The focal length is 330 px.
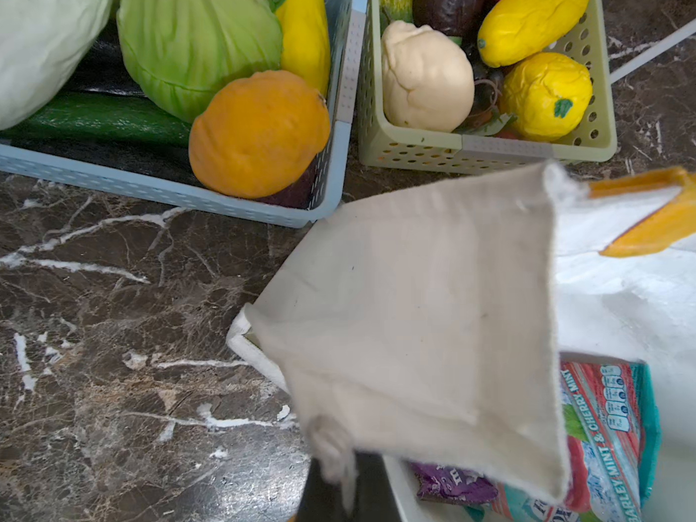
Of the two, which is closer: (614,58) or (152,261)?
(152,261)

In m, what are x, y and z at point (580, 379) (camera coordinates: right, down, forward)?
(0.169, 0.081, 0.247)

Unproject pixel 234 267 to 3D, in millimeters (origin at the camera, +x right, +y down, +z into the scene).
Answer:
(-95, 5, 277)

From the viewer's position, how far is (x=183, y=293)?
267 millimetres

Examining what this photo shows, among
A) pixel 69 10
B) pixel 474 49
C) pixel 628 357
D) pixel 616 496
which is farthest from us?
pixel 474 49

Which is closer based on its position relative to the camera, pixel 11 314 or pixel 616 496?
pixel 616 496

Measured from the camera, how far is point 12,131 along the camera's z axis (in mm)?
206

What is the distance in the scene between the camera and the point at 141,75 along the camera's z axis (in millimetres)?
192

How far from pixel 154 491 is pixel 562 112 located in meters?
0.426

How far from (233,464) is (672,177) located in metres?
0.301

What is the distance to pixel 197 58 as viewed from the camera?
18.4 cm

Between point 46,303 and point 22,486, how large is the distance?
0.384 feet

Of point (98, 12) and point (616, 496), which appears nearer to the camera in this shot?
point (98, 12)

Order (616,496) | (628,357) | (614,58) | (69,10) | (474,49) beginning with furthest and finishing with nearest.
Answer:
(614,58)
(474,49)
(628,357)
(616,496)
(69,10)

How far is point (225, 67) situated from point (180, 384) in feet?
0.705

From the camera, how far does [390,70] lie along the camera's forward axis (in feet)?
0.813

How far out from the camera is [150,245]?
10.44 inches

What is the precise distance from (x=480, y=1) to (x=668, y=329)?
0.890 ft

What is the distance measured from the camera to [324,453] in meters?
0.076

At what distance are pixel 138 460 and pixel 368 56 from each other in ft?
1.075

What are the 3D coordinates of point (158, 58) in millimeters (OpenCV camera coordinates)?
(-106, -106, 182)

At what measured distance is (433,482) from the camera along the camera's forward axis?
23.3 cm

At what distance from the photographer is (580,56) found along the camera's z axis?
1.000ft
